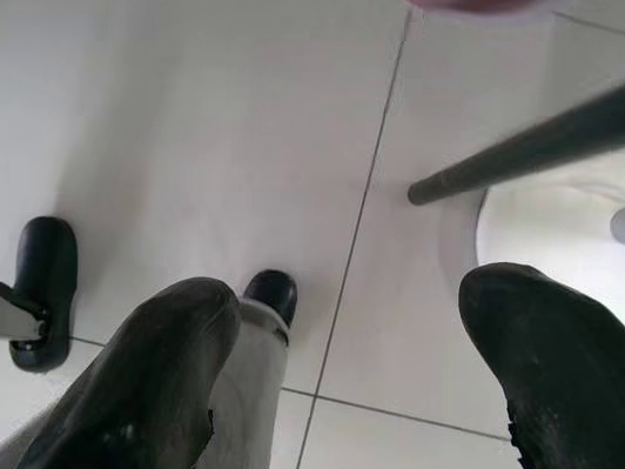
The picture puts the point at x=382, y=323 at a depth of 24in.
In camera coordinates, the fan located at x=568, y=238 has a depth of 23in.
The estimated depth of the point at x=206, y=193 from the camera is 24in.
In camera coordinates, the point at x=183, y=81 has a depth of 24in.
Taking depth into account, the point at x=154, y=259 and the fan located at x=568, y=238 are 20in apart.
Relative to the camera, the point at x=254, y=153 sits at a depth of 24in.
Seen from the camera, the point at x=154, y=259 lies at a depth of 24in.
